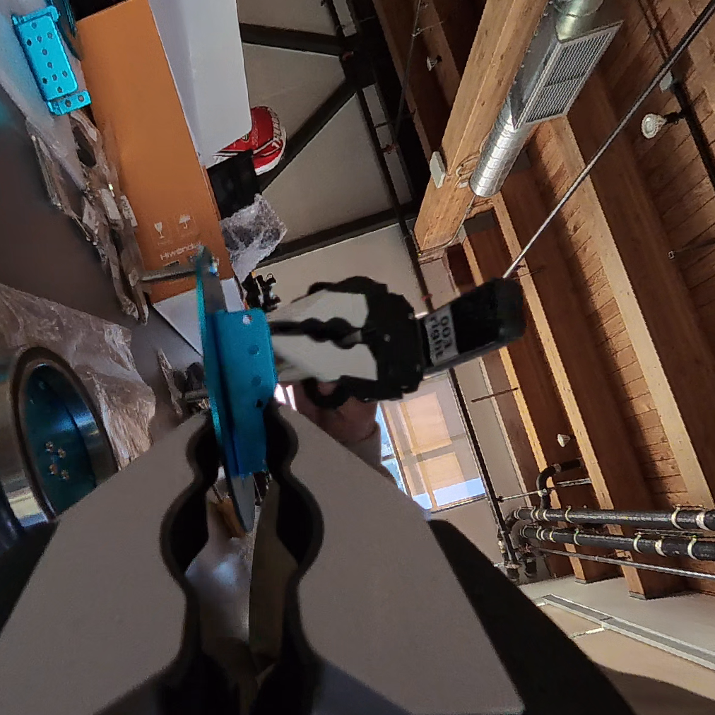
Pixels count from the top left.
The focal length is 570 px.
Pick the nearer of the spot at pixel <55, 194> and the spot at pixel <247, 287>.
The spot at pixel <55, 194>
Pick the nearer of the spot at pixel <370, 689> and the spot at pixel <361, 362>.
The spot at pixel <370, 689>
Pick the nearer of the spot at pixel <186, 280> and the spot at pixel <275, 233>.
The spot at pixel <186, 280>
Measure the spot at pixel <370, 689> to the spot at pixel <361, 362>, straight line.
35.4 cm
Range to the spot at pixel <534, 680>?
6.9 cm
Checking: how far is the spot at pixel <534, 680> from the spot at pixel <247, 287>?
326.8 cm
